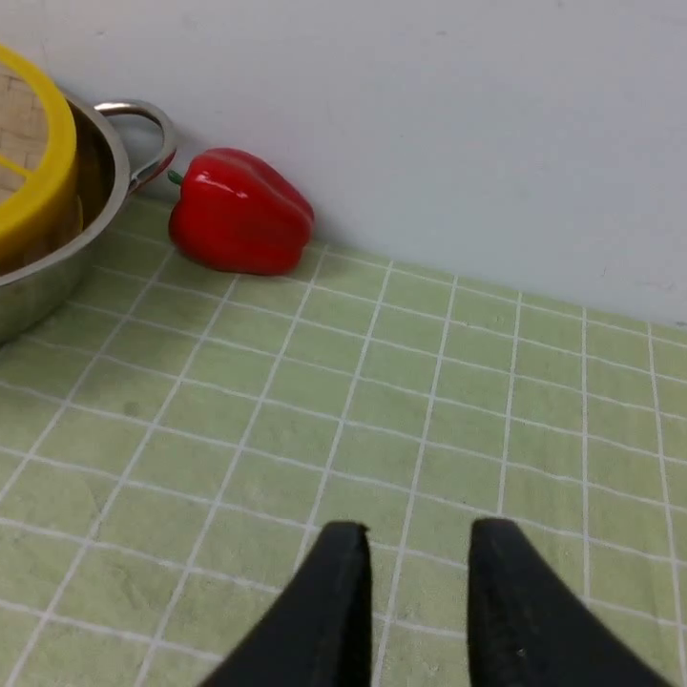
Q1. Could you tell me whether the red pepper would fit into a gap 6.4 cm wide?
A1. No.

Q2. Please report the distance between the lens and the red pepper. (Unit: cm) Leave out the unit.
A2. 55.1

